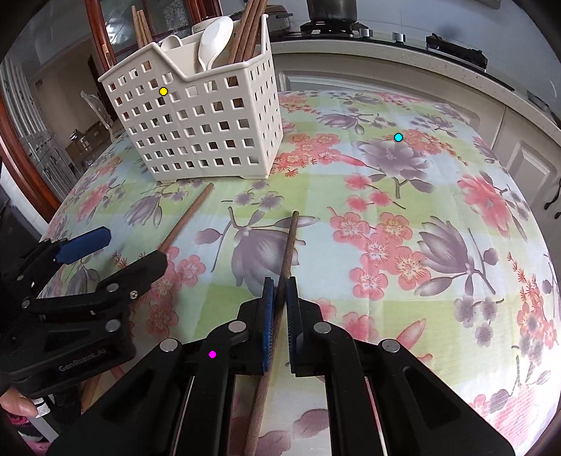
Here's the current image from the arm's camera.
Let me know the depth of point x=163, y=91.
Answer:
13.3 cm
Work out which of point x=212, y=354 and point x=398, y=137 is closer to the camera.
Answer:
Point x=212, y=354
